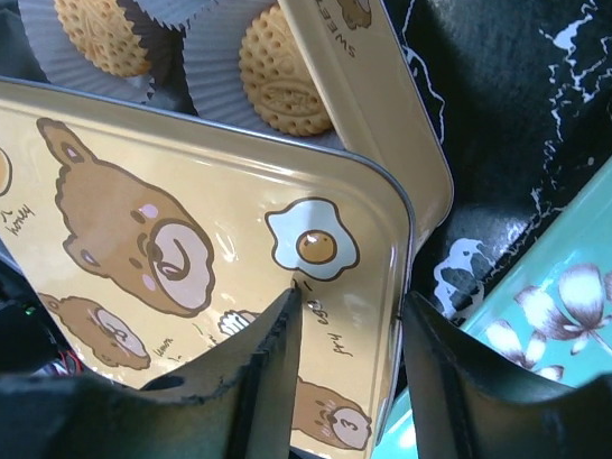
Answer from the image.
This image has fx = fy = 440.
### Want the mint-green tray near x=611, y=292 farther from the image centre? Push it from which side, right or left?
left

### Suppose the picture is reflected across a vertical line. Would the orange cookie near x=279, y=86 then sit to the left or right of the lid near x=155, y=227?
left

### If an object sitting exactly at the photo's centre swapped places with the mint-green tray near x=611, y=292, which way would the mint-green tray near x=611, y=292 move, right or left?
left

### If the wrist rolled 180 degrees so the camera is upside down, would the lid show up to the left or right of the orange cookie?
right

### If someone viewed this photo upside down, would the lid look higher than the orange cookie to them?
yes

